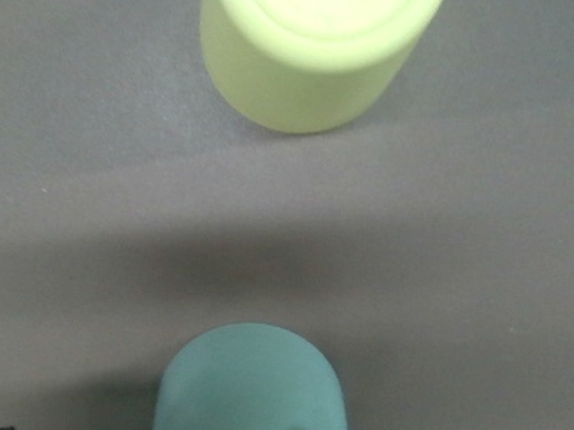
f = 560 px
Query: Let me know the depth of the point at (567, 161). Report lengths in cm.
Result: 22.3 cm.
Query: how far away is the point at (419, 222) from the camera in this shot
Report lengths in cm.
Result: 22.0 cm.
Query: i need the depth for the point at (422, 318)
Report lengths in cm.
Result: 22.4 cm.
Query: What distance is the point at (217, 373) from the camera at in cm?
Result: 18.1 cm.
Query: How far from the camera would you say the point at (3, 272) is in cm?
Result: 21.0 cm.
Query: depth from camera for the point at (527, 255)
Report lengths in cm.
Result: 22.4 cm.
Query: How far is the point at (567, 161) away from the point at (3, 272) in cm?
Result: 22.2 cm.
